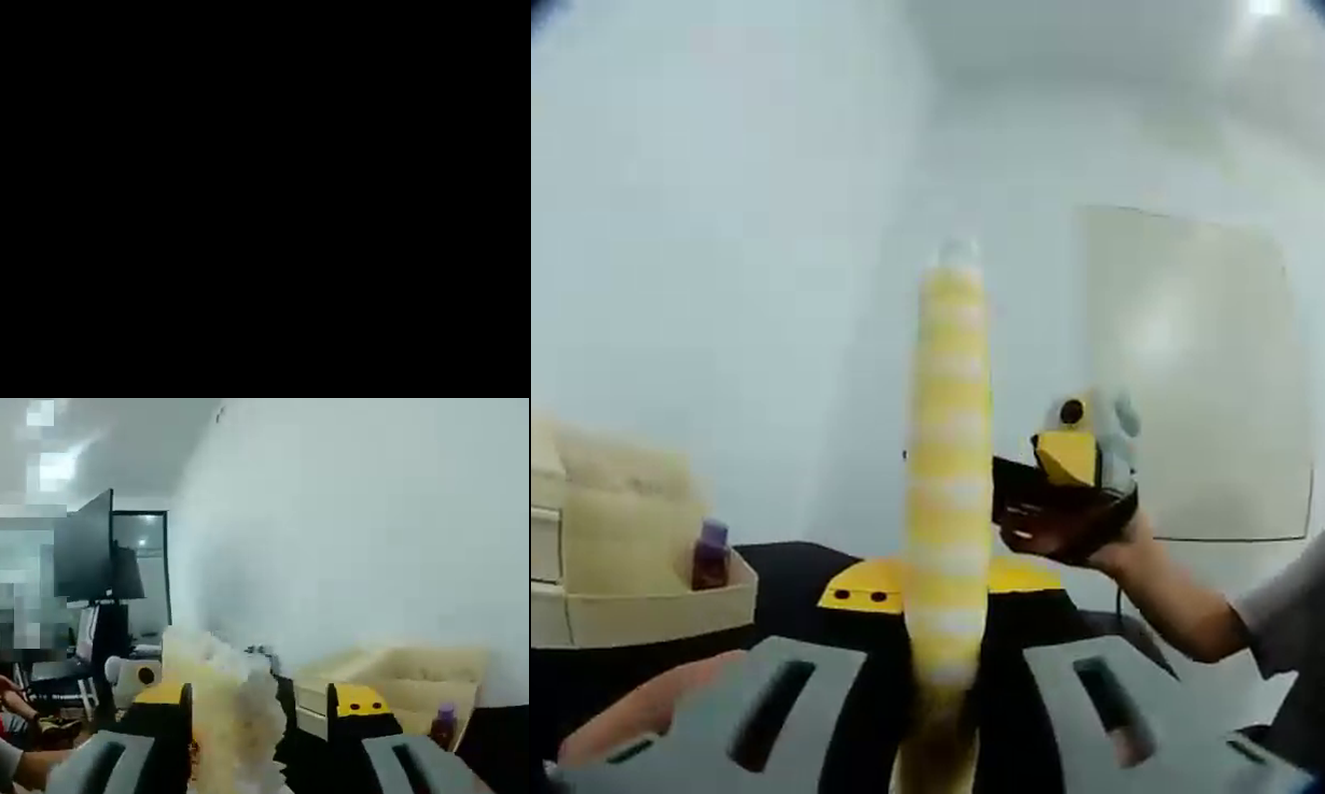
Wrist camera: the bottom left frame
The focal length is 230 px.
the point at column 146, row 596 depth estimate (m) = 2.382
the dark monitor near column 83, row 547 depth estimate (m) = 0.619
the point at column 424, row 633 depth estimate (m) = 0.411
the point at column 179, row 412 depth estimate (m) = 1.133
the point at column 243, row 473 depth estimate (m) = 0.979
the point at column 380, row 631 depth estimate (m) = 0.508
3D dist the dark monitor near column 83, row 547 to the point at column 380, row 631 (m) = 0.980
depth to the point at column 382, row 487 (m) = 0.453
